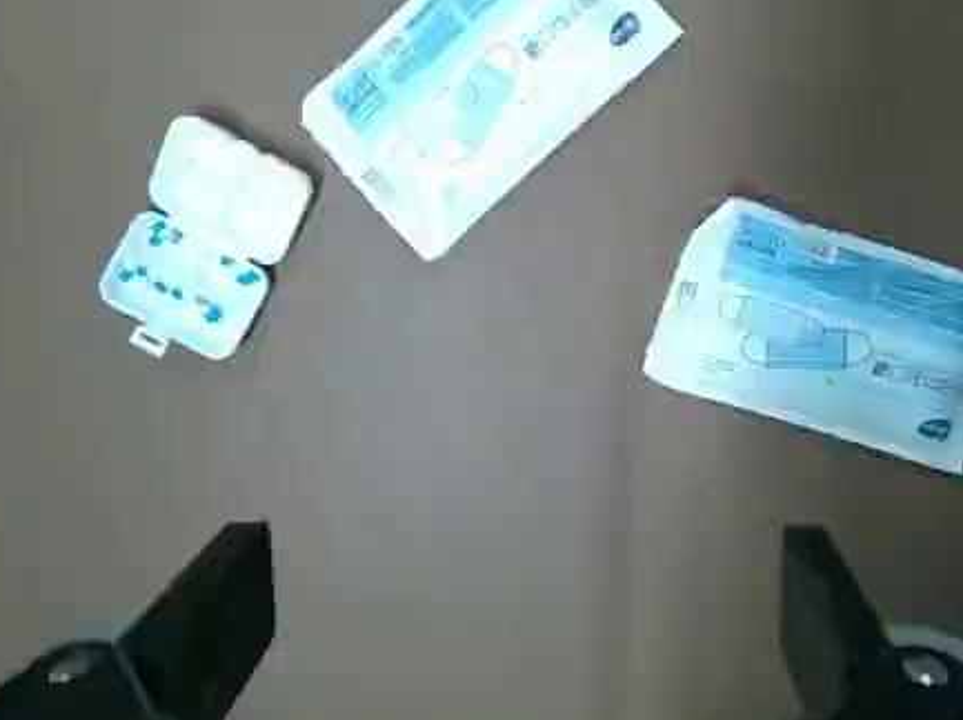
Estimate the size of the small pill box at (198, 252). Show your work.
Actual size ≈ 17.4 cm
Edge pixels: (152, 354), (249, 144)
Size in the image = √((249 - 152)² + (354 - 144)²) = 231 px
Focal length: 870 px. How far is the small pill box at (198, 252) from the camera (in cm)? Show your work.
Depth = focal length × actual size / size in the image = 870 × 17.4 / 231 = 65.5 cm
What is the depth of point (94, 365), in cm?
65.6
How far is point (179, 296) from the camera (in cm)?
63.5
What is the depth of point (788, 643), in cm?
13.4
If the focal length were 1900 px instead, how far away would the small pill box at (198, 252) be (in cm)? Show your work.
Depth = focal length × actual size / size in the image = 1900 × 17.4 / 231 = 143.1 cm
